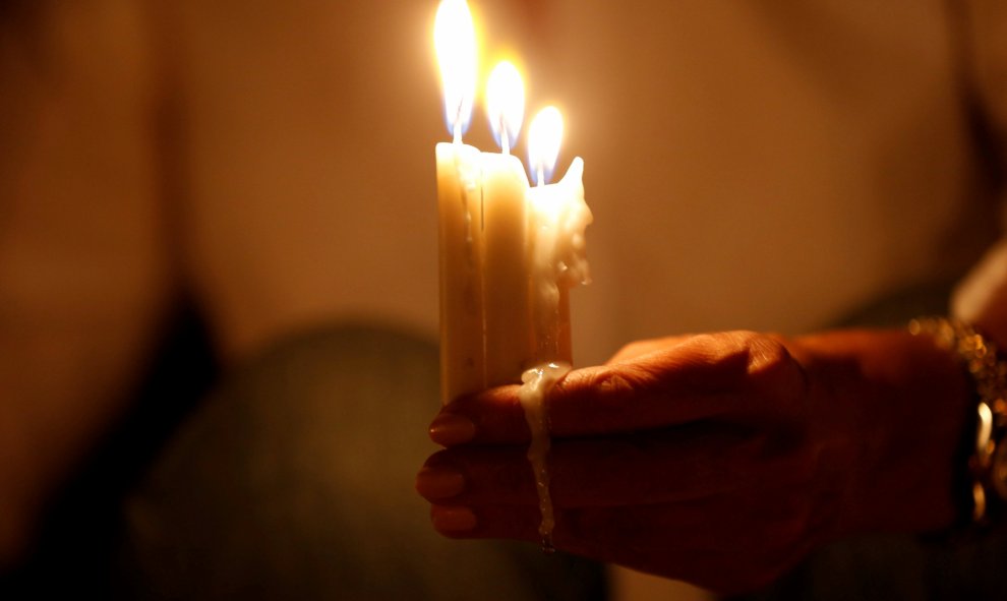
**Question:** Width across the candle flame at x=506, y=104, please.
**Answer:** 0.012 m

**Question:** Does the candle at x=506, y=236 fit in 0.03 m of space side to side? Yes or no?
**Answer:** Yes

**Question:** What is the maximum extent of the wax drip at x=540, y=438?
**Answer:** 0.058 m

